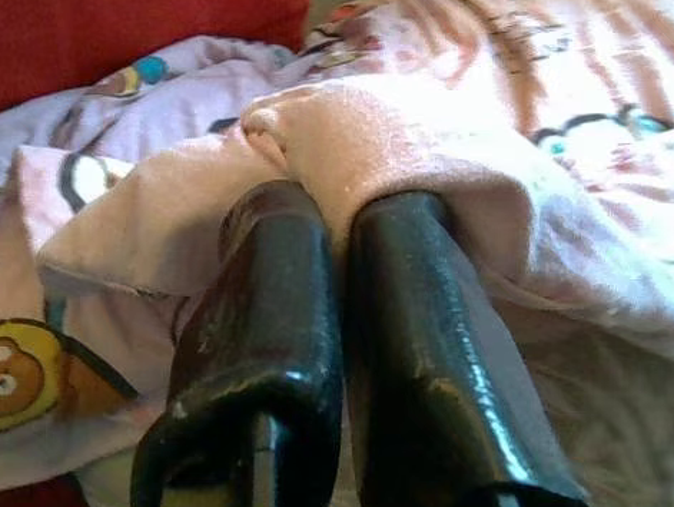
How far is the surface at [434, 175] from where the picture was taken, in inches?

The camera is 3.1in from the surface at [434, 175].

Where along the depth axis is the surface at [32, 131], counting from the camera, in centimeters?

49.1cm, roughly.

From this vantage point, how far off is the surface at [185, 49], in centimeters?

It's 61.9cm away.

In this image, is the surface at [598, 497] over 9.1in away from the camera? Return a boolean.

True

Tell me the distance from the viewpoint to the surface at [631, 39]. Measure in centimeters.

About 70.6cm.

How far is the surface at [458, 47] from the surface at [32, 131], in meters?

The distance is about 0.481m.

